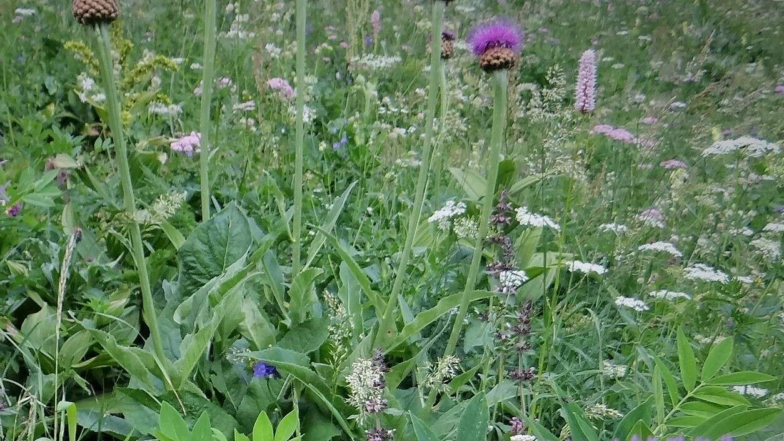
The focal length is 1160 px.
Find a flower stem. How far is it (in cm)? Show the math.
Position in the image: (128, 192)
Opposite edges: (101, 26), (165, 375)
Apparent span = √((165 − 101)² + (375 − 26)²) = 355 px
Physical span ≈ 33.2 cm
Distance from the camera = focal length × physical span / apparent span = 1160 × 33.2 / 355 = 108.5 cm
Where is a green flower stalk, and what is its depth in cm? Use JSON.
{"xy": [104, 14], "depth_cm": 105.8}
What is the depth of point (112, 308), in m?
1.215
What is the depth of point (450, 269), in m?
1.354
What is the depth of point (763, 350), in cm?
121.2
